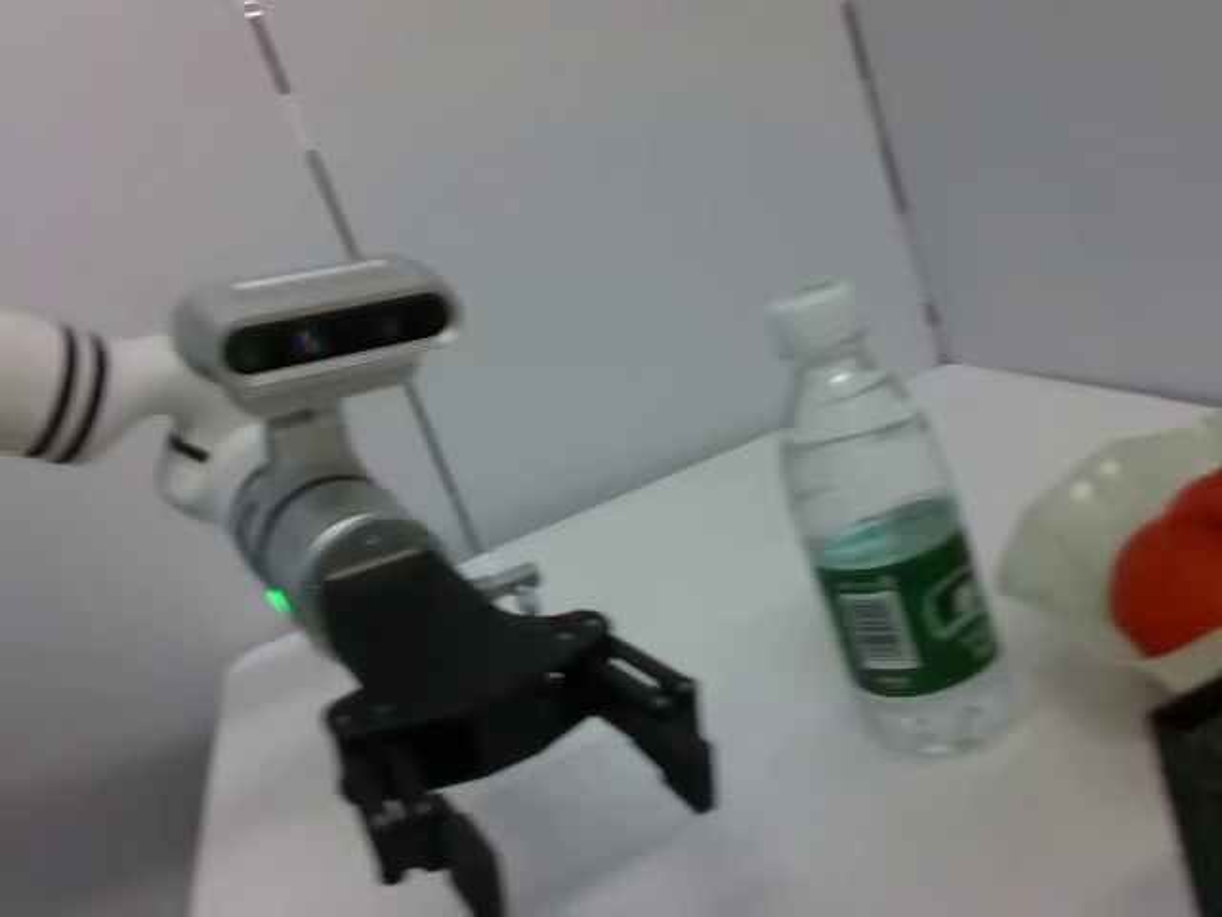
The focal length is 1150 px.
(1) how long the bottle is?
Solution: 17.9 cm.
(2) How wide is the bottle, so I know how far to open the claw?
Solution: 5.5 cm.
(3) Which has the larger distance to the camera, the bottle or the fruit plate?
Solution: The fruit plate.
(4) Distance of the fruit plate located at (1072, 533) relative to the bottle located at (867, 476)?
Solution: 12.3 cm.
